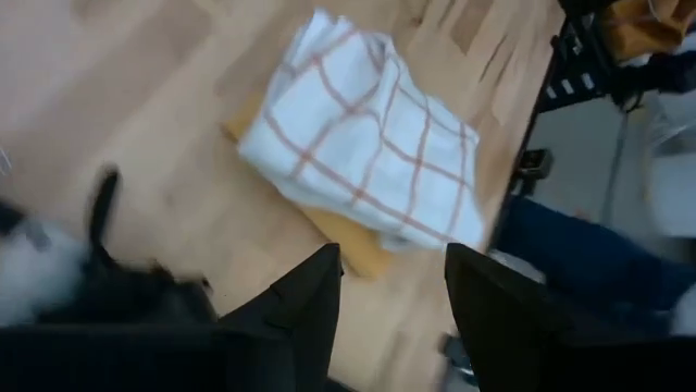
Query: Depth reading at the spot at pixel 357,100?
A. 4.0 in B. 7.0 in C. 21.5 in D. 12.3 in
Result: D
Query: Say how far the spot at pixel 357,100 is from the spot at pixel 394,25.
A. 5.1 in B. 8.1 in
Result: B
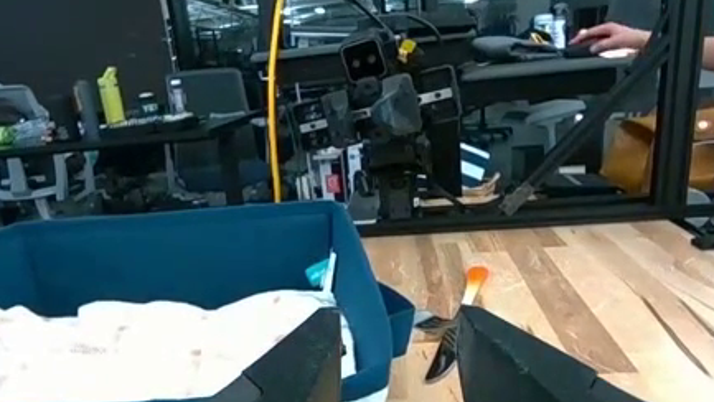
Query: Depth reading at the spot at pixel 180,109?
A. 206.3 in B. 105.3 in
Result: B
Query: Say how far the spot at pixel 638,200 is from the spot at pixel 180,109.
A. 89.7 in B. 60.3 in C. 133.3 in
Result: A
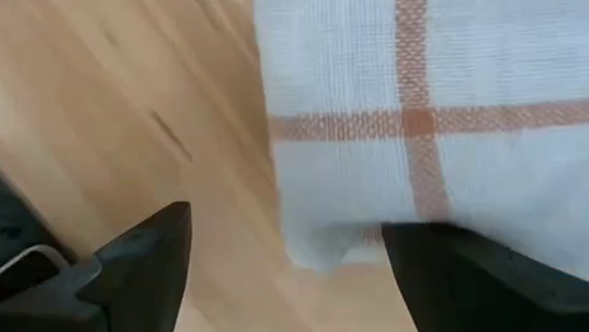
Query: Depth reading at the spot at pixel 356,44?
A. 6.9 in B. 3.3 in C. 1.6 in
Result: B
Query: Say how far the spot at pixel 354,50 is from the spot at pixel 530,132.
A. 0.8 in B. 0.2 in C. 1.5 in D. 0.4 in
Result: C
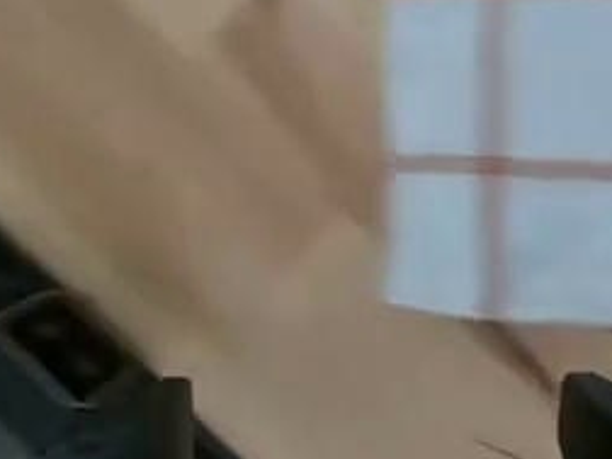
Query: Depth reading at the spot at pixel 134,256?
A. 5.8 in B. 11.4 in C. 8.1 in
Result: B
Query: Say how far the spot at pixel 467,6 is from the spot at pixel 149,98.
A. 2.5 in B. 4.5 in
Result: B
